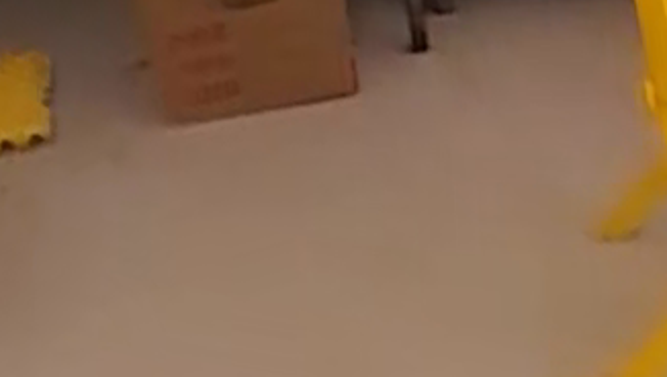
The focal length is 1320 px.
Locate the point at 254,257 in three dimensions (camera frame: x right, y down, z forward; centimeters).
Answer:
(-11.0, 9.7, 188.6)

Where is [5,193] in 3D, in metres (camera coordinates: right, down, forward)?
(-0.478, 0.008, 1.998)

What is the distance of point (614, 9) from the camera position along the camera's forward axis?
7.148ft

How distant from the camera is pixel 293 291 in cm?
188.7

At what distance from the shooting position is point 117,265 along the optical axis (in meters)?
1.920

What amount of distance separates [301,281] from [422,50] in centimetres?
49.4

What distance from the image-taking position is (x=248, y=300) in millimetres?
1869

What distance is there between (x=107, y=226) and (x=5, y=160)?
20.9cm

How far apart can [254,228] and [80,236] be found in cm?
25.1

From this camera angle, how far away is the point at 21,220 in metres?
1.970

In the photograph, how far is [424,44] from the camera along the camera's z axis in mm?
2172

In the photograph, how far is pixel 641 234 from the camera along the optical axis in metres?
1.687

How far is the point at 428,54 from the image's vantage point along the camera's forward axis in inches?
85.63

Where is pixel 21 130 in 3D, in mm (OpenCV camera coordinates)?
(-462, -86, 2031)

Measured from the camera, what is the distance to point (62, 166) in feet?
6.523
